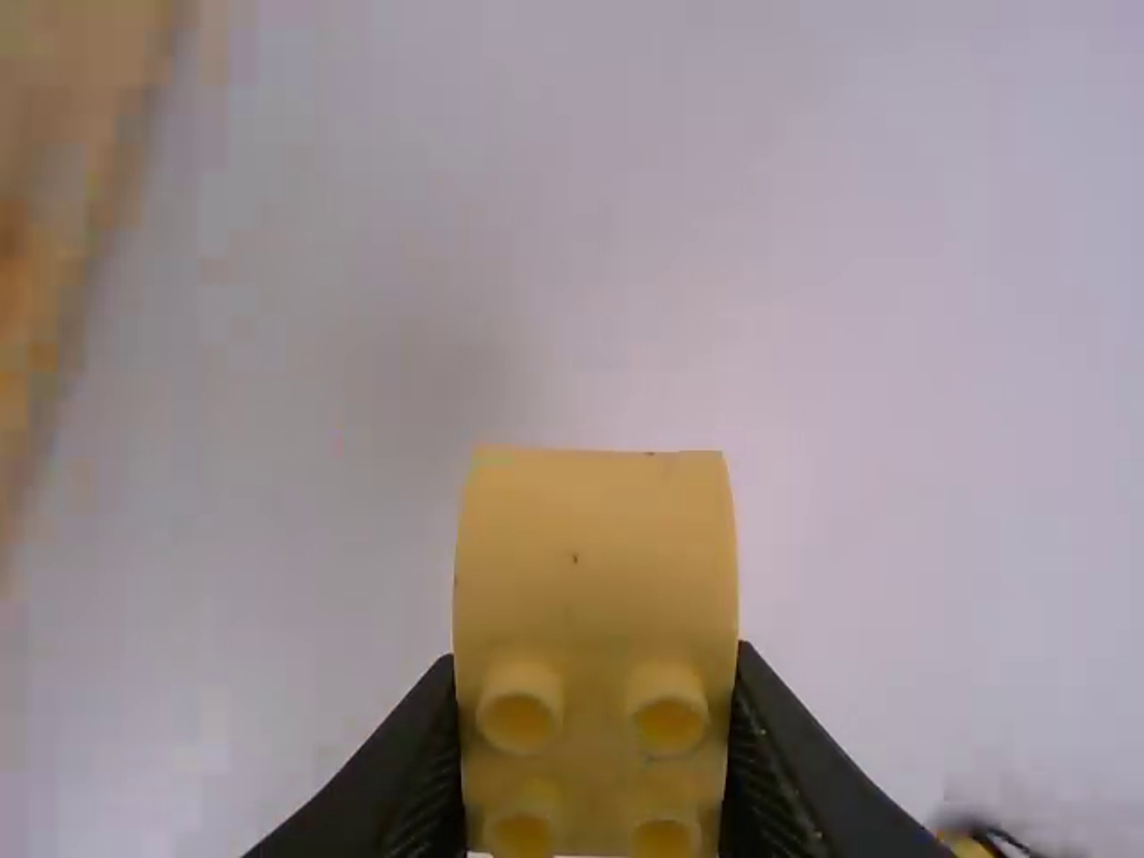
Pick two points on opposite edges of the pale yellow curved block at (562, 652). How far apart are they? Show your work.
Actual size ≈ 3.2 cm
Opposite edges: (454, 652), (735, 652)
Size in pixels = 735 − 454 = 281 px
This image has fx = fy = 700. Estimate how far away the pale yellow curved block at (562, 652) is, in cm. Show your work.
Depth = focal length × actual size / size in pixels = 700 × 3.2 / 281 = 8.0 cm
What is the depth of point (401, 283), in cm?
16.5
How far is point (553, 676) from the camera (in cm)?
7.7
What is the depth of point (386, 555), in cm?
17.9
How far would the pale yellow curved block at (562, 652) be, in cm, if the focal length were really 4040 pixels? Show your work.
Depth = focal length × actual size / size in pixels = 4040 × 3.2 / 281 = 46.0 cm
